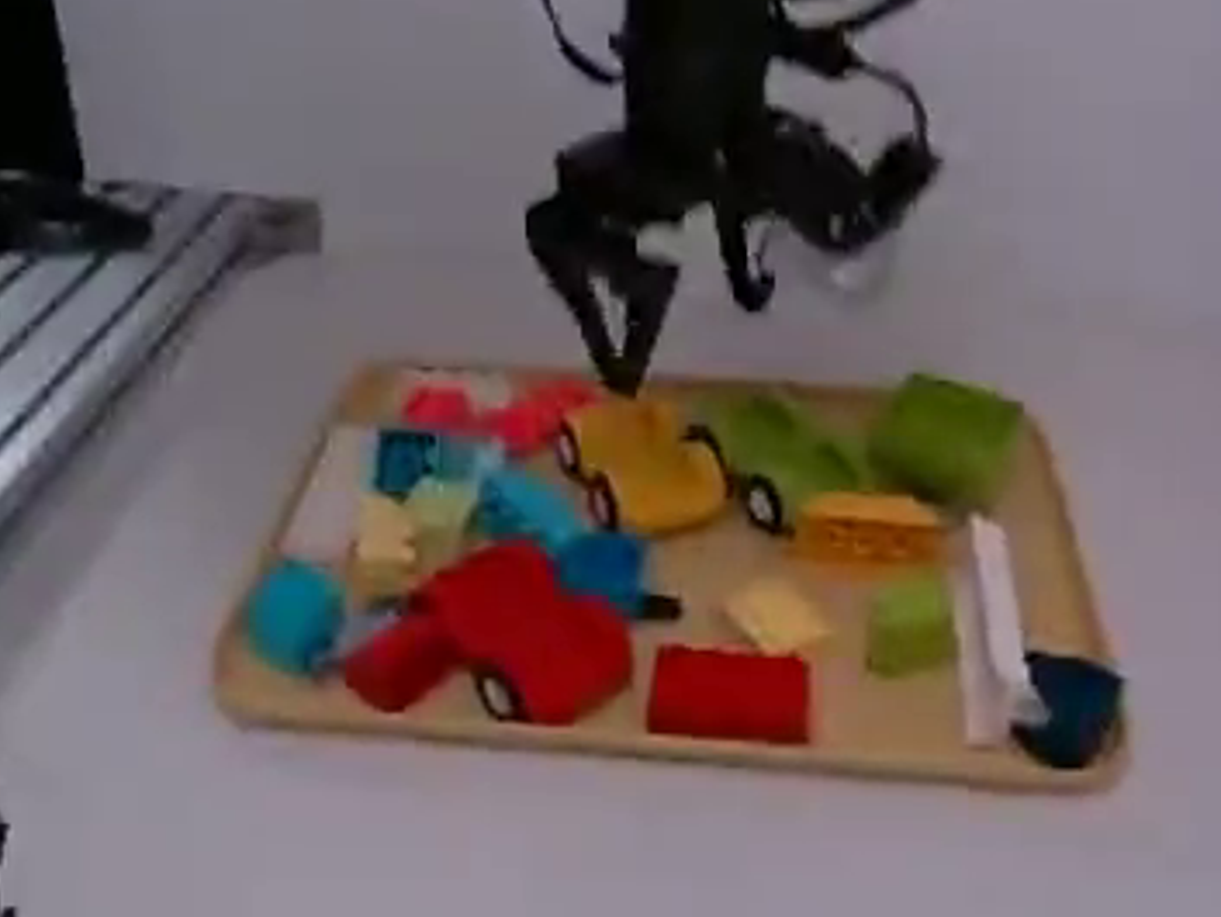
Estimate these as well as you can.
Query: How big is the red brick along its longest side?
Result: The estimated length of the red brick is 6.3 centimeters.
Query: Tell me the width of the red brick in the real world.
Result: Measured across, the red brick comes to 3.6 centimeters.
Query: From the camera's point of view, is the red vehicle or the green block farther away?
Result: As for the green block and the red vehicle, the farther away is the green block.
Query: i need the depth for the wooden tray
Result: The wooden tray sits 53.9 centimeters from the camera.
